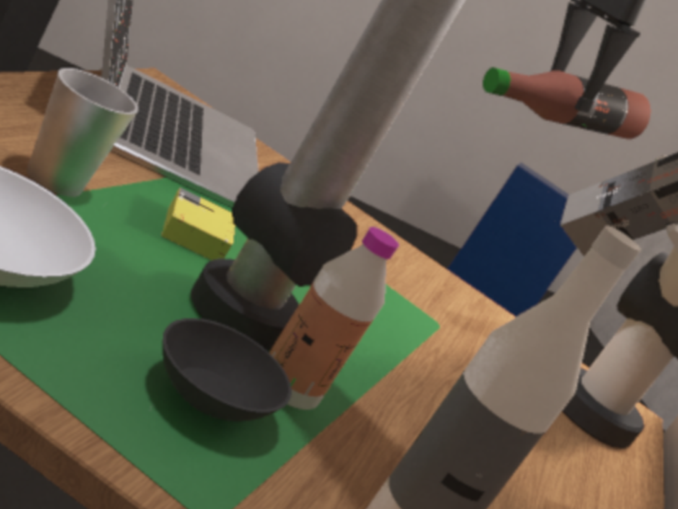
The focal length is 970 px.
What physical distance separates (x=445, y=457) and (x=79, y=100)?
0.485 m

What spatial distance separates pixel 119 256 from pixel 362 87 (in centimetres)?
28.8

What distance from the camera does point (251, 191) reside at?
89.3 cm

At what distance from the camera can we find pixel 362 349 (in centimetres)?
103.6

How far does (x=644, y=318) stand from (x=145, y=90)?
2.394 feet

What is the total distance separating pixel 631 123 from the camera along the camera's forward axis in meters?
1.173

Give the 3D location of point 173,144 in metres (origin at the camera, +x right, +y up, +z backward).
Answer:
(-0.207, 0.138, -1.223)

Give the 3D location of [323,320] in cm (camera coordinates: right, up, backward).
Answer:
(-1.3, -5.7, -83.1)

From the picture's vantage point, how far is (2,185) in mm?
866

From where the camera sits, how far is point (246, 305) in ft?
2.950

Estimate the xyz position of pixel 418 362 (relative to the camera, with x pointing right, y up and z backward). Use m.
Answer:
(0.089, -0.122, -1.086)

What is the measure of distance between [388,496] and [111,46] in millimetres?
605

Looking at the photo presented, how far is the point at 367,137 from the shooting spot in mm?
849

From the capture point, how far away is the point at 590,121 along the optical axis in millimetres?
1149

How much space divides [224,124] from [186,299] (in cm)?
53.0

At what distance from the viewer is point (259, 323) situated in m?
0.895

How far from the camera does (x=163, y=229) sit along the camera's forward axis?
1.022 meters
